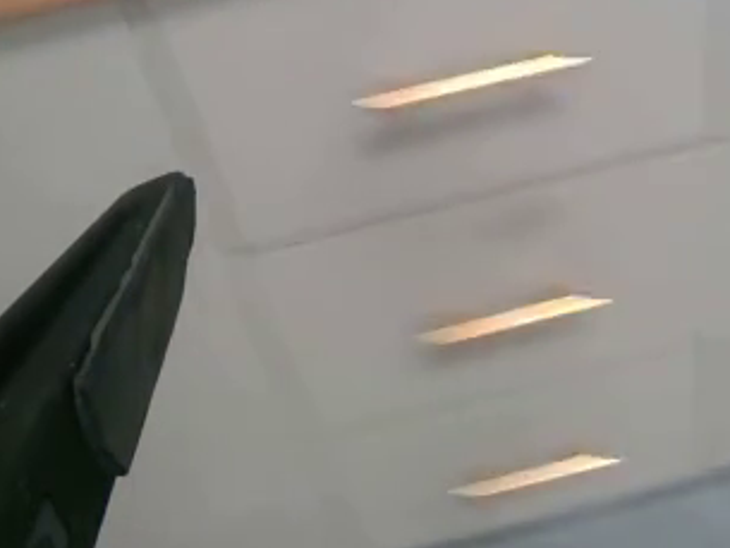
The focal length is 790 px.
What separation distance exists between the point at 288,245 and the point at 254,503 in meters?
0.316

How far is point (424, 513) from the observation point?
2.801ft

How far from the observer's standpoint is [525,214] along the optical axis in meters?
0.626

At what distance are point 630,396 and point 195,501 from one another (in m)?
0.443

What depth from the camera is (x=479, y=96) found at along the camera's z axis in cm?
55.5

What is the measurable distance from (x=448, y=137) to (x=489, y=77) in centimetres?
5.7

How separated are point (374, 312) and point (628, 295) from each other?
23.3 cm

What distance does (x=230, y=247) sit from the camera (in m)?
0.616

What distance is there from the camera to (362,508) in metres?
0.835

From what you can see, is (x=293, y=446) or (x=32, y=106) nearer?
(x=32, y=106)

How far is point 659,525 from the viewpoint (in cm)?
91.4

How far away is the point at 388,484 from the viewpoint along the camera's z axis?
2.679ft

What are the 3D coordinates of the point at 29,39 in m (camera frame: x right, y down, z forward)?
(-0.207, -0.147, 0.496)

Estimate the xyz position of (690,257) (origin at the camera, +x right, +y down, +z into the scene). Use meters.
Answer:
(0.293, -0.015, 0.680)

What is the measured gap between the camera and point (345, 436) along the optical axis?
2.512 feet

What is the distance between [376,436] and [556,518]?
1.031 ft

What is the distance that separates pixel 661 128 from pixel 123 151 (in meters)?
0.402

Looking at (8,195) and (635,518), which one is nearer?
(8,195)

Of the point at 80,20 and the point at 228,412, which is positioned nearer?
the point at 80,20

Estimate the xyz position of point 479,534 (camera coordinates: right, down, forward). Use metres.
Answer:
(0.141, 0.312, 0.959)

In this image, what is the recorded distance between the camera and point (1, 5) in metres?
0.465
